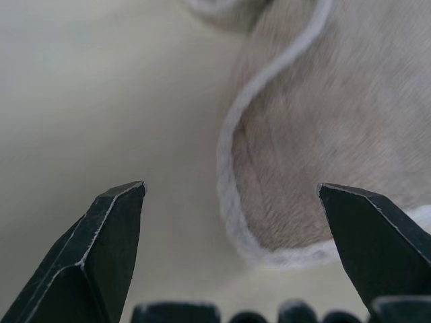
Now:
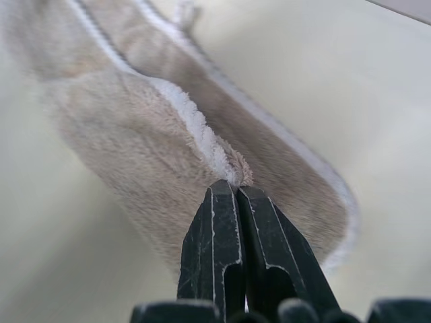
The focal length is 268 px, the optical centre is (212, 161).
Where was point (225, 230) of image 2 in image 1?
on the gripper
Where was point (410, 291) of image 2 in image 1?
out of view
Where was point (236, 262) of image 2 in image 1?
on the gripper
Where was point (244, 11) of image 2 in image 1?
out of view
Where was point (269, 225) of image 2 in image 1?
on the gripper
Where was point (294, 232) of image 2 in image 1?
on the gripper
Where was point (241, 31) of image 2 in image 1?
out of view
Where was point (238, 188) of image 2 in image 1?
on the gripper
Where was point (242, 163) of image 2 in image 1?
moved
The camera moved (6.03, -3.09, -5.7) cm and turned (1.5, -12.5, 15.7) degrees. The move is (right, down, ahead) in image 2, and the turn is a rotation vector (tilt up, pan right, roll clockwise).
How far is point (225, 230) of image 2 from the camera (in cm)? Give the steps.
Match in image 1: it moves with the camera, so can't triangulate
Depth ≈ 6.5 cm
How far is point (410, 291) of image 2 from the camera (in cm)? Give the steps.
Match in image 1: out of view, so can't triangulate
Depth ≈ 13.6 cm
